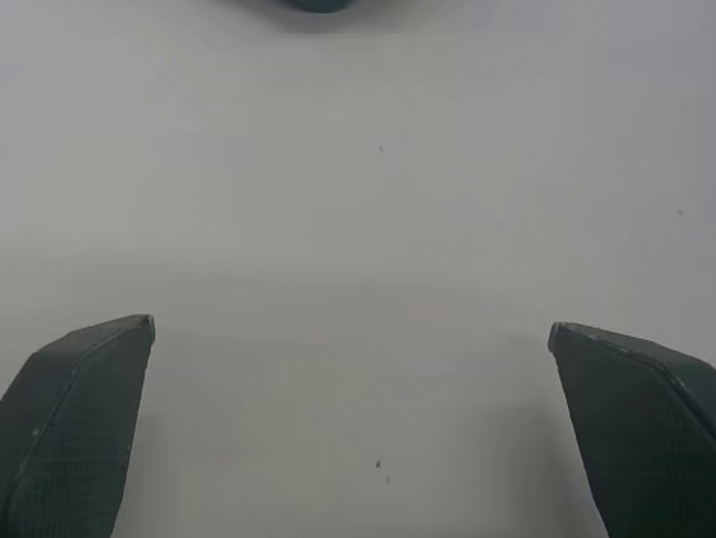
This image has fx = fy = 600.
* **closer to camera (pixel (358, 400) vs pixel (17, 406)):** Pixel (17, 406).
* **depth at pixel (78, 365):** 2.7 in.
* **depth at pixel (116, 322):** 3.5 in.
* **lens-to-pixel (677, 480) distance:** 2.7 in.
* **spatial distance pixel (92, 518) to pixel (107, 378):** 0.7 in.
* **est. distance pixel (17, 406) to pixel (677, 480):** 2.9 in.
